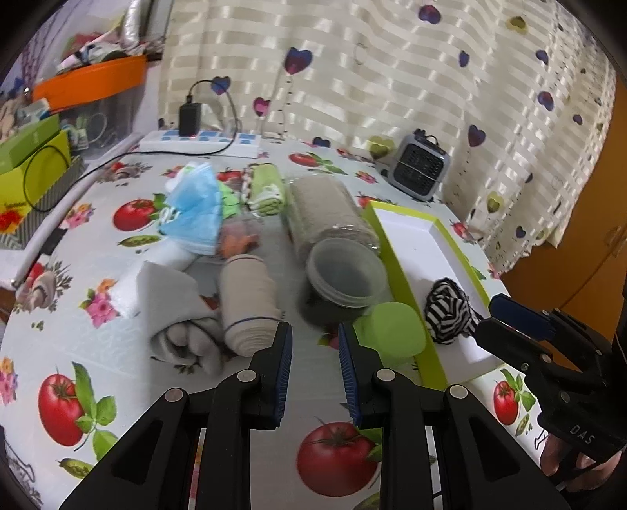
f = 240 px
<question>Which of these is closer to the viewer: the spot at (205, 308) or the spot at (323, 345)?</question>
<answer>The spot at (205, 308)</answer>
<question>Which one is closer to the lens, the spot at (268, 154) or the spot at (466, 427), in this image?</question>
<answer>The spot at (466, 427)</answer>
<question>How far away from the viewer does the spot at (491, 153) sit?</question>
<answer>0.413 metres</answer>
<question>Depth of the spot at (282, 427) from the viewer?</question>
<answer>0.138 metres</answer>
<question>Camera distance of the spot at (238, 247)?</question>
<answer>0.216 metres</answer>
